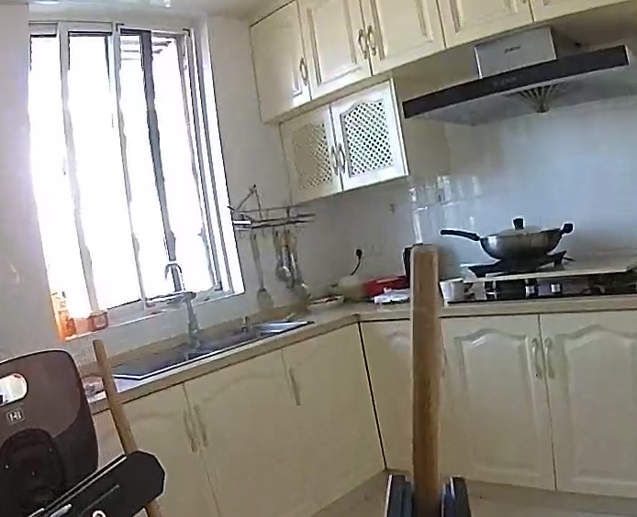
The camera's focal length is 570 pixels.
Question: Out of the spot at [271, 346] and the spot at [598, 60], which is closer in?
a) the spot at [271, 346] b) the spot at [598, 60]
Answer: b

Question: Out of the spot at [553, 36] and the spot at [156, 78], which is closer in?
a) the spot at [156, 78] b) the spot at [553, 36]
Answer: b

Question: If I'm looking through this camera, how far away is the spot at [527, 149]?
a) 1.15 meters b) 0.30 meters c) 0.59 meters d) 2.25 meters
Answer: d

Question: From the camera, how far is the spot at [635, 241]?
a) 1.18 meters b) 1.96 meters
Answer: b

